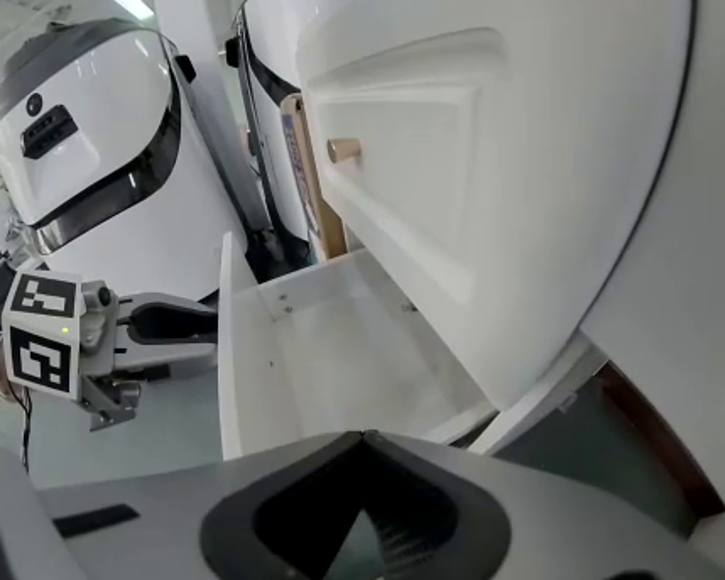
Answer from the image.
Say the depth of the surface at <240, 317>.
26.2 cm
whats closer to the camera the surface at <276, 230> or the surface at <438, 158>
The surface at <438, 158>
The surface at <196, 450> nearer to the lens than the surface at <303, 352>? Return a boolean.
False
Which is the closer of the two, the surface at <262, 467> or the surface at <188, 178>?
The surface at <262, 467>
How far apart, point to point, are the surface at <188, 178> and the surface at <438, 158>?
73.0 cm
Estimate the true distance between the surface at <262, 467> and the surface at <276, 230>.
124.0 cm
